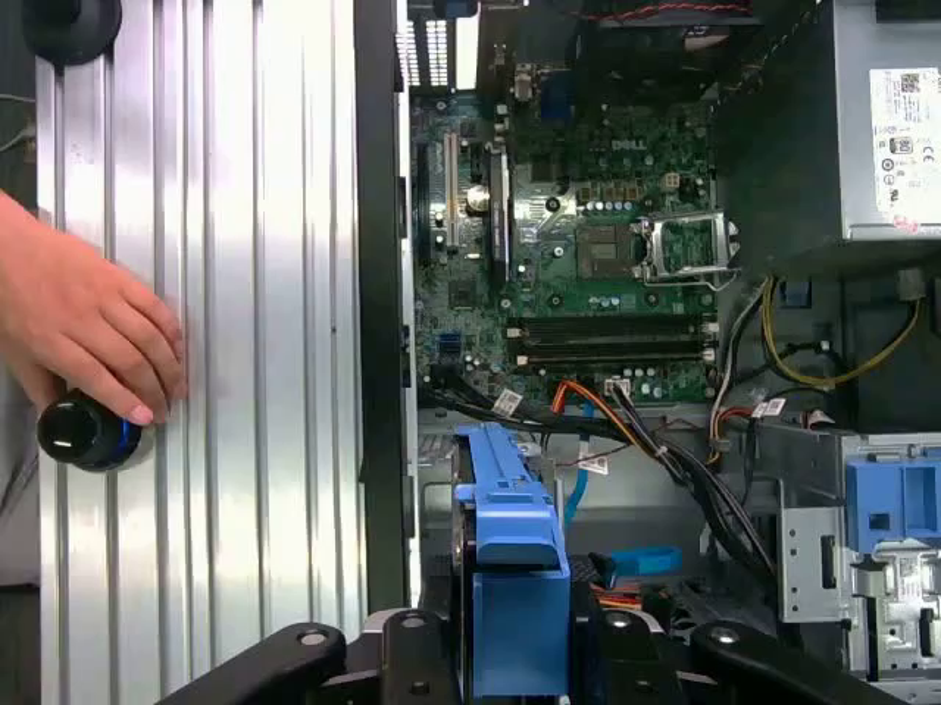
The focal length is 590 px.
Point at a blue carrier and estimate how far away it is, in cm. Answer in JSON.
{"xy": [513, 566], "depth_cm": 12.4}
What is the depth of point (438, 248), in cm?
44.6
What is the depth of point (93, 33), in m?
0.459
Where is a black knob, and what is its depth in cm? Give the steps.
Location: (87, 435)
Opposite edges: (69, 462), (103, 407)
Size in pixels = sqrt((103 - 69)^2 + (462 - 407)^2) = 65 px
Real size: about 4.4 cm
Depth = focal length * real size / size in pixels = 590 * 4.4 / 65 = 39.9 cm
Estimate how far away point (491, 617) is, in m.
0.122
